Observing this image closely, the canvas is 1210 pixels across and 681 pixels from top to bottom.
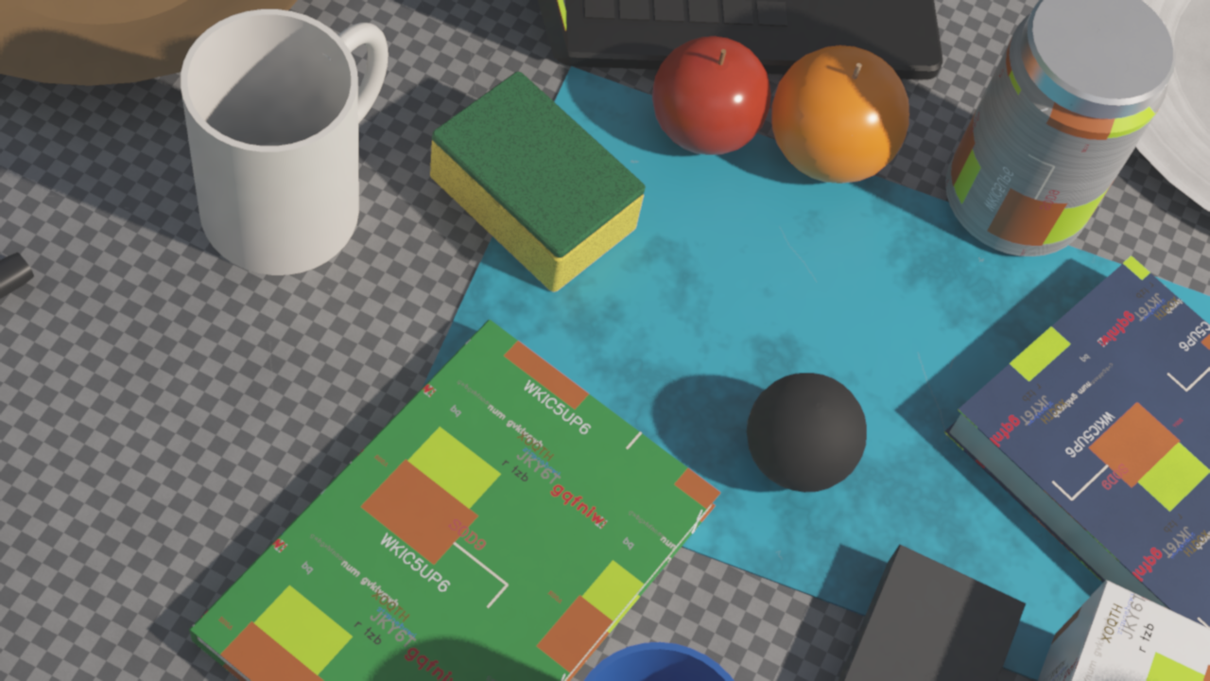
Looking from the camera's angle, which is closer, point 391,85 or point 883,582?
point 883,582

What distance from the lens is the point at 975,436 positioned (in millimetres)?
913

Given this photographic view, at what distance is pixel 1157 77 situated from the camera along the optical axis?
0.873 m

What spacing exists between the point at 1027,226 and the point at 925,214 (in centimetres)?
5.9

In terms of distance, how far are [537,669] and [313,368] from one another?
0.189m

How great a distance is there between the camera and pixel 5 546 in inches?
33.47

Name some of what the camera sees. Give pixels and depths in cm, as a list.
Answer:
- book (466, 538): 85.7 cm
- mug (276, 104): 93.4 cm

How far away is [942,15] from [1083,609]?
37.3cm

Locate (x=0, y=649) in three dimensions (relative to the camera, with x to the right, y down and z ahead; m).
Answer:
(-0.266, 0.136, 0.828)

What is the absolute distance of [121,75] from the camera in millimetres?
949

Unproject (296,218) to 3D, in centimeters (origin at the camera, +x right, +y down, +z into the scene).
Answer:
(-14.6, -5.8, 88.9)

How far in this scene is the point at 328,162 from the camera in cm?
86.4

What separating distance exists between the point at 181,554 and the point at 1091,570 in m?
0.429

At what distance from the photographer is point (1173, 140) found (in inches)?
40.07

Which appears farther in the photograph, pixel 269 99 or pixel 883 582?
pixel 269 99

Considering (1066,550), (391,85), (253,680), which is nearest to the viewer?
(253,680)

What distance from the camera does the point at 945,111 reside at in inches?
40.39

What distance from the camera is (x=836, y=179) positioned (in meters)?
0.965
